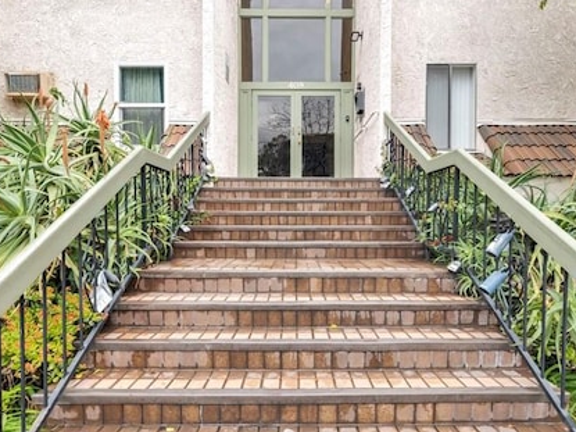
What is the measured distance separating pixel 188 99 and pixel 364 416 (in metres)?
6.95

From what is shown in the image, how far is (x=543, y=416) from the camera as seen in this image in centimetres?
249

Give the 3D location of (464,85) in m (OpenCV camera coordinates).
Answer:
(3.13, -2.31, 8.23)

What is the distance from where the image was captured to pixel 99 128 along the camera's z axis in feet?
12.5

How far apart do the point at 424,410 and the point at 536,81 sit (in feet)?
24.3

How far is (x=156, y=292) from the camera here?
3580 mm

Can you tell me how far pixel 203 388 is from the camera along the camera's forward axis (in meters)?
2.57

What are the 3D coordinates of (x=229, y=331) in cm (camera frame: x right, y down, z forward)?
(-39, 78, 313)

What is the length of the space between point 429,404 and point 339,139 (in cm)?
701

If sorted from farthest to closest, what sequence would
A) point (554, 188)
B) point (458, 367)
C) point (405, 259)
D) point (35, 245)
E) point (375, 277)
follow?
point (554, 188)
point (405, 259)
point (375, 277)
point (458, 367)
point (35, 245)

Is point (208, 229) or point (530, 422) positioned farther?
point (208, 229)

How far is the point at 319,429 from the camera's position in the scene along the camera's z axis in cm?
244

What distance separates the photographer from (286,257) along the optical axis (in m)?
4.42

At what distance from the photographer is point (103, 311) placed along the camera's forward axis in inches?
121

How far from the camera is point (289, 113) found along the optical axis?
908 cm

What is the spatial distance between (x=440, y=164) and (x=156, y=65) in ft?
19.6

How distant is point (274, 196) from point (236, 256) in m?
1.49

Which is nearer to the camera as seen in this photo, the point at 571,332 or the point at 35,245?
the point at 35,245

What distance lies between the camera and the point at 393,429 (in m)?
2.43

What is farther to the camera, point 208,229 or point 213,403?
point 208,229

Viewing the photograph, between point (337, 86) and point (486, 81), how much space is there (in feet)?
8.70

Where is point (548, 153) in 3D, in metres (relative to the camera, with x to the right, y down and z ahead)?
(4.11, -0.98, 7.28)

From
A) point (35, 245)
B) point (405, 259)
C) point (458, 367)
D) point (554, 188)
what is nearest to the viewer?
point (35, 245)
